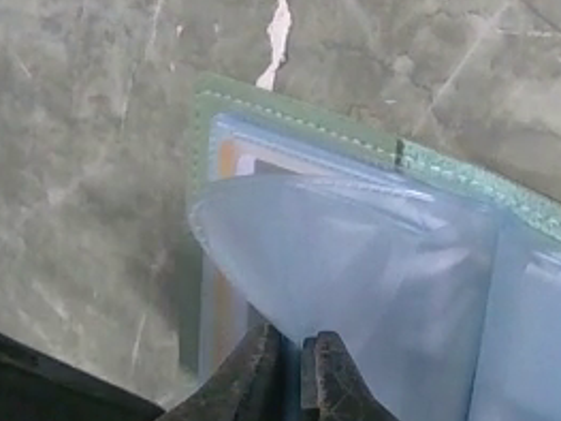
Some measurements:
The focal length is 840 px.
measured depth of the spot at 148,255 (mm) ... 230
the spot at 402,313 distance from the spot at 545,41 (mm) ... 53
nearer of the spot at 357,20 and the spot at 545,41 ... spot at 545,41
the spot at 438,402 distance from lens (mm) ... 153
